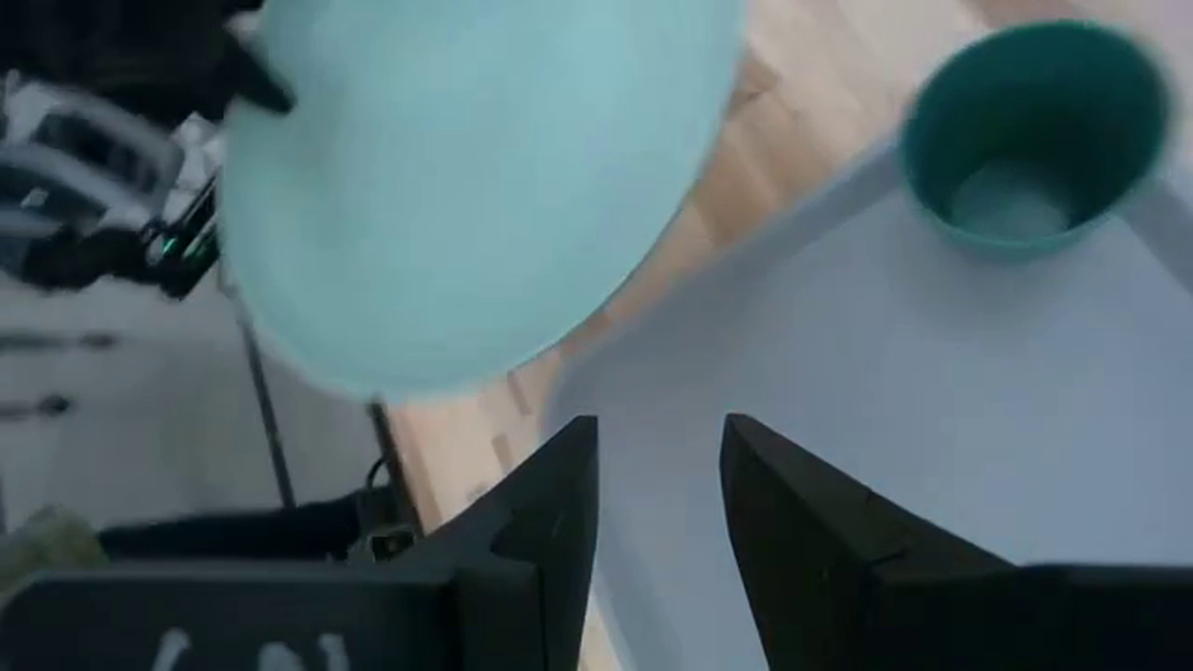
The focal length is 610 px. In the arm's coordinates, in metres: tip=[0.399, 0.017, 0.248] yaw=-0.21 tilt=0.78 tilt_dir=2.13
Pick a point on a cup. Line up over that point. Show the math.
Cup: pixel (1037, 122)
Going straight down, the gripper lands at: (897, 445)
Gap right in the image ≈ 0.073 m
Gap up in the image ≈ 0.136 m
Image right, in the arm's axes = (cos(yaw), sin(yaw)) = (cos(-0.21), sin(-0.21)) = (0.978, -0.208)
Image up, in the arm's axes = (-sin(yaw), cos(yaw)) = (0.208, 0.978)
Move = gap right × image right + gap up × image up = 0.073 × (0.978, -0.208) + 0.136 × (0.208, 0.978) = (0.100, 0.118) m
New position = tip + move = (0.399, 0.017) + (0.100, 0.118) = (0.499, 0.135) m
Distance to move = √(0.100² + 0.118²) = 0.155 m
Lined up before the move (within 0.02 m)? 0.155 ≥ 0.02, so no
